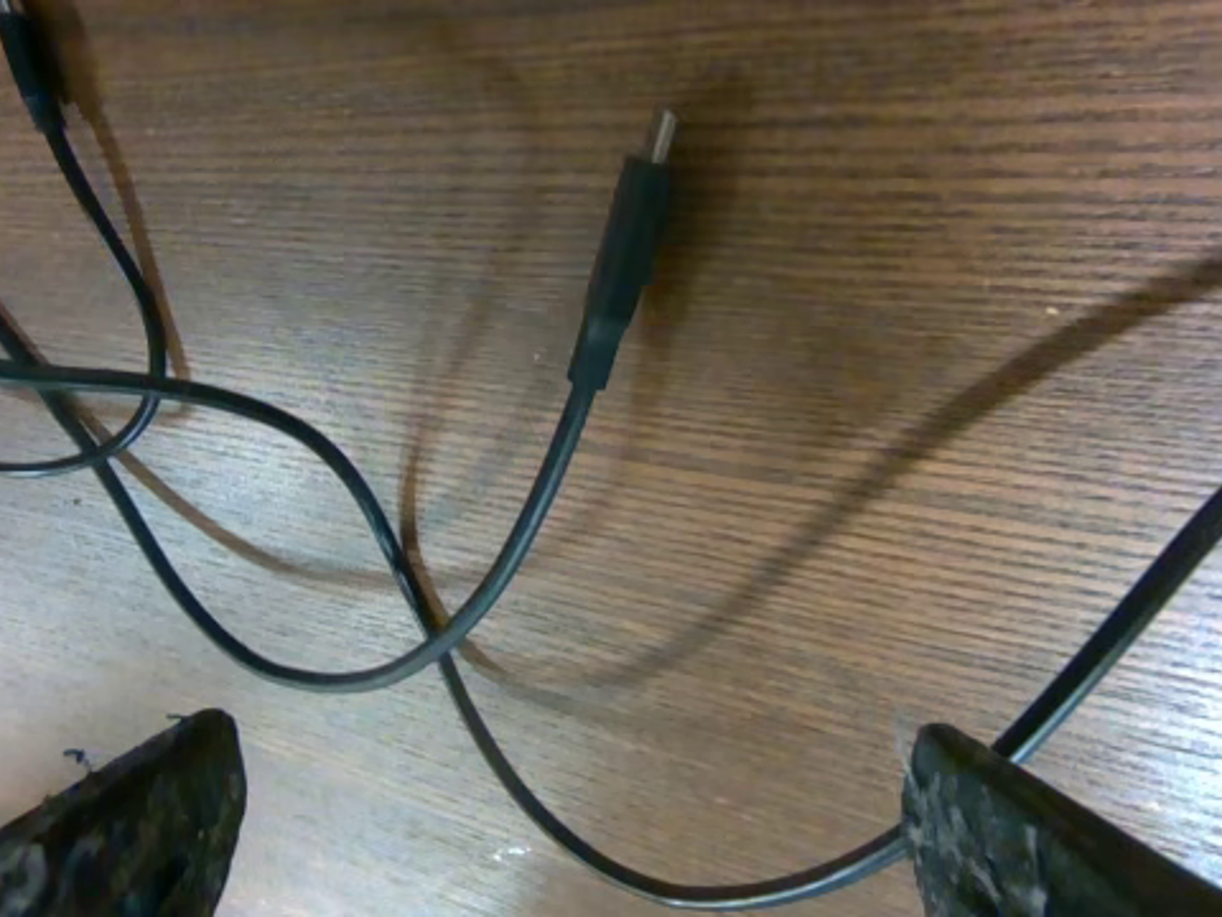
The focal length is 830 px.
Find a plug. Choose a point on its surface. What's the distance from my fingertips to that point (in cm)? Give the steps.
Where the fingertips would meet: pixel (579, 759), depth ≈ 9.5 cm
Plug: pixel (625, 266), depth ≈ 12.0 cm
Ahead = object depth - fingertip depth = 12.0 - 9.5 = 2.5 cm
Right of the fingertips ≈ 0.7 cm
Down from the fingertips ≈ -6.2 cm
Distance = sqrt(ahead^2 + right^2 + down^2) = sqrt(2.5^2 + 0.7^2 + (-6.2)^2) = 6.7 cm
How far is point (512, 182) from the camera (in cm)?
13.4
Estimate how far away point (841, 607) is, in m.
0.137
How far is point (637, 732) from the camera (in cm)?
16.5
